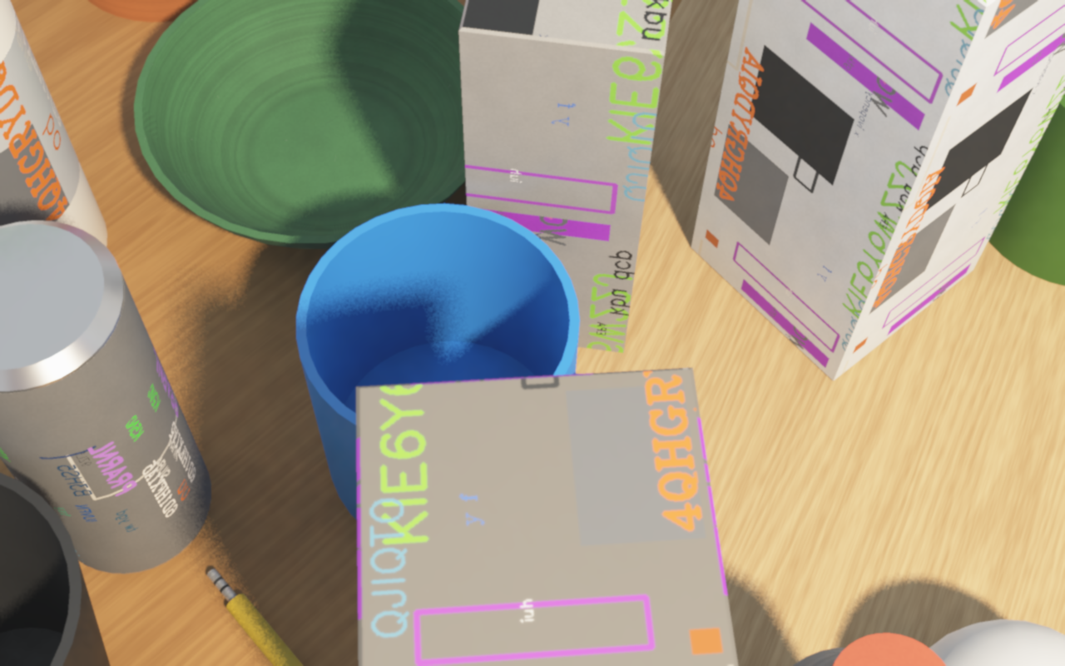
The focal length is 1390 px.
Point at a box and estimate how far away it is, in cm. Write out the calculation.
Position in the image: (567, 135)
Edges: (464, 152), (647, 176)
Apparent span = √((647 − 464)² + (176 − 152)²) = 185 px
True span ≈ 5.6 cm
Depth = focal length × true span ÷ apparent span = 1390 × 5.6 ÷ 185 = 42.1 cm
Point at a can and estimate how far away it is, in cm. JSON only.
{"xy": [92, 404], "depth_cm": 36.9}
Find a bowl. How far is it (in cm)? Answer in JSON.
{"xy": [304, 113], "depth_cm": 56.0}
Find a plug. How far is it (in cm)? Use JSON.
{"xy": [255, 624], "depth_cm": 44.6}
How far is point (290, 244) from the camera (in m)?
0.488
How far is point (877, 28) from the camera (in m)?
0.376
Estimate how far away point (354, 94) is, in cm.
56.5
